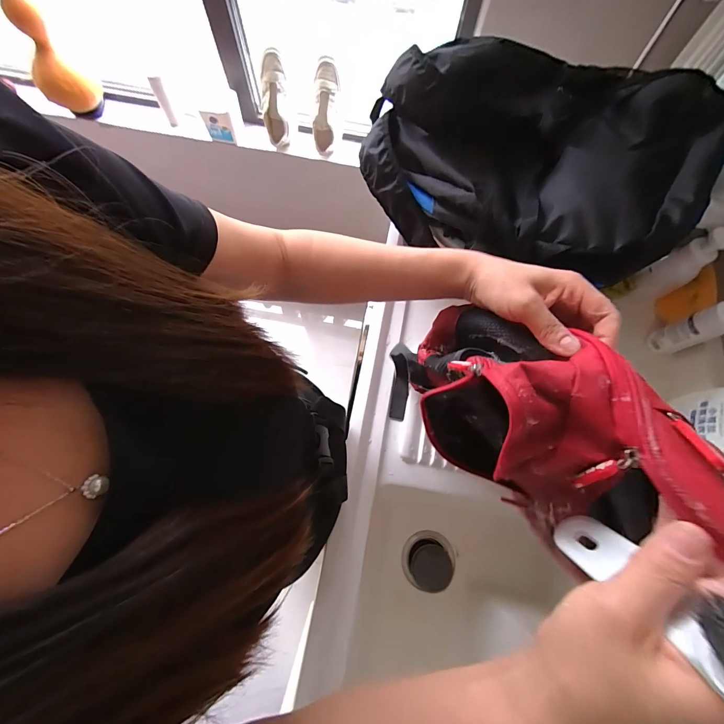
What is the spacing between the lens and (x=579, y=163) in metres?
0.480

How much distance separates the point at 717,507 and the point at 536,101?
623mm

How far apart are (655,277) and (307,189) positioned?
3.523ft

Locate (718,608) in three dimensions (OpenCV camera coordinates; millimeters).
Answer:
(149, 103, 140)

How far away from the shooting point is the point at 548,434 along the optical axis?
228mm

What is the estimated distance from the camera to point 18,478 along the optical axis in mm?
137

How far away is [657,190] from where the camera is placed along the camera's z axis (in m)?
0.418

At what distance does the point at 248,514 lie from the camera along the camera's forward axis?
0.695ft

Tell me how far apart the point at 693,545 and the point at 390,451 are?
0.425 metres

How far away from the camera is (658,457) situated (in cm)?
19.2

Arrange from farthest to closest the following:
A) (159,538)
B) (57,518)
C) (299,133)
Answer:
(299,133) > (159,538) > (57,518)

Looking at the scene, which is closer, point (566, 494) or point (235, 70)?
point (566, 494)

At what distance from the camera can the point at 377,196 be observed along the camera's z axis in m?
0.578

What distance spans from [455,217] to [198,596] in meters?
0.523

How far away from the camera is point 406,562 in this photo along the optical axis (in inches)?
27.84

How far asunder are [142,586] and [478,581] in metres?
0.700

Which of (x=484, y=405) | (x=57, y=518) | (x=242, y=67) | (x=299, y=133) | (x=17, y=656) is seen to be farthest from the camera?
(x=299, y=133)

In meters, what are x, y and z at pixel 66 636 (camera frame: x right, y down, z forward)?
(-0.114, 0.106, 0.129)

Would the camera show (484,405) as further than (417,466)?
No

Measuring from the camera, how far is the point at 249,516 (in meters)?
0.213

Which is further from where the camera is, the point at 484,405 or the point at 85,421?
the point at 484,405

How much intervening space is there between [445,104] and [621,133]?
257 mm

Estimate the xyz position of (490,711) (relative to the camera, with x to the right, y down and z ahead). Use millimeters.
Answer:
(75, 203, 194)
